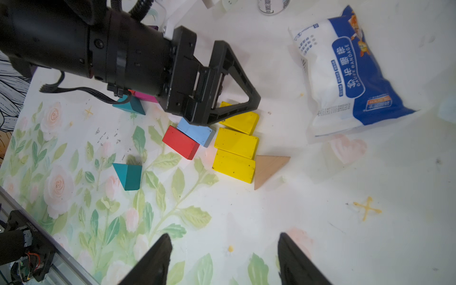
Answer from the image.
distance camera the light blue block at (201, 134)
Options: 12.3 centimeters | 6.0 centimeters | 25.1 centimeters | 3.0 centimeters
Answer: 25.1 centimeters
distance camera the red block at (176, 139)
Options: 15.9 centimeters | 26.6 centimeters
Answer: 26.6 centimeters
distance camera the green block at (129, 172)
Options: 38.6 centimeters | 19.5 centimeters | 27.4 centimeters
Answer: 27.4 centimeters
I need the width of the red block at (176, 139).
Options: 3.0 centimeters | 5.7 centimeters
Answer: 3.0 centimeters
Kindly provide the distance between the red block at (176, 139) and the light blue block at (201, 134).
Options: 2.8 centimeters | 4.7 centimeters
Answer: 4.7 centimeters
